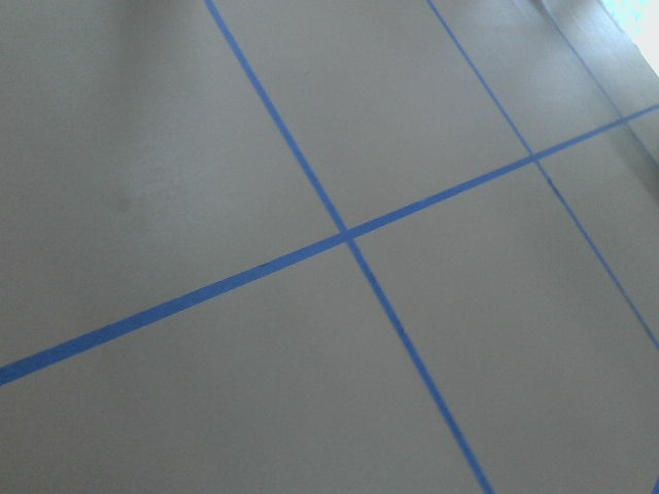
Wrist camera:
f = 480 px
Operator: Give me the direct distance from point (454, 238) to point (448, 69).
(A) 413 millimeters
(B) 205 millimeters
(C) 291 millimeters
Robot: (C) 291 millimeters
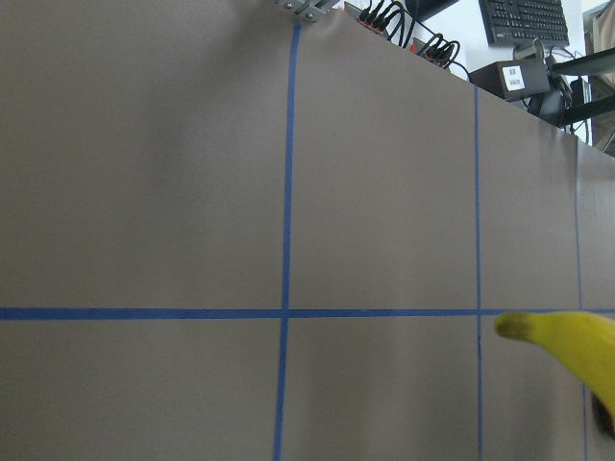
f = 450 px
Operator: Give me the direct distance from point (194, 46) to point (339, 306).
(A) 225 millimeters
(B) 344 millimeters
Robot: (B) 344 millimeters
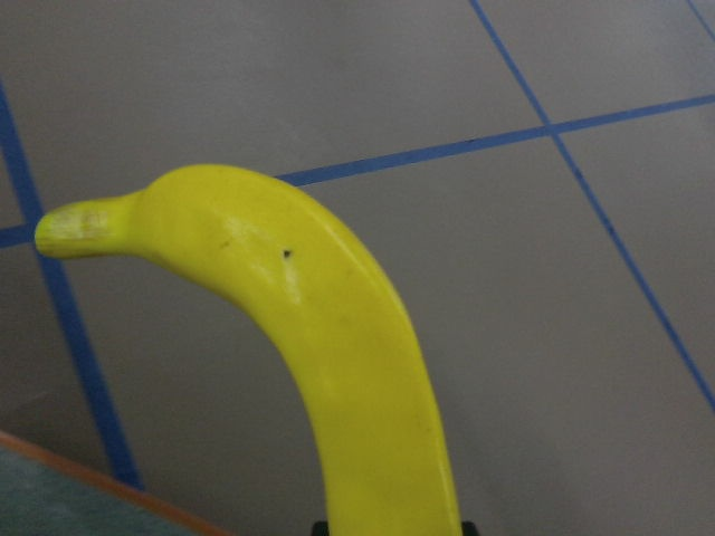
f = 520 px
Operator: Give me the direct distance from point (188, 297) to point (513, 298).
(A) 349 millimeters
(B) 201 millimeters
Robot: (B) 201 millimeters
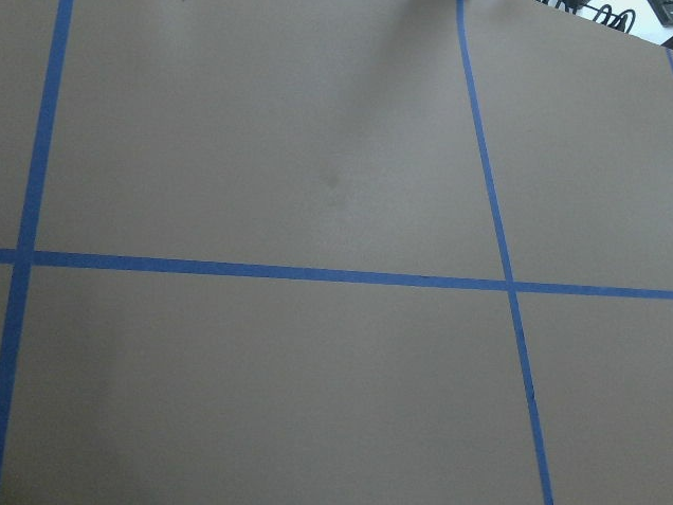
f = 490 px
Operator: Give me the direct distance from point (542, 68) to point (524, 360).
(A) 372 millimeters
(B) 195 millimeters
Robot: (A) 372 millimeters
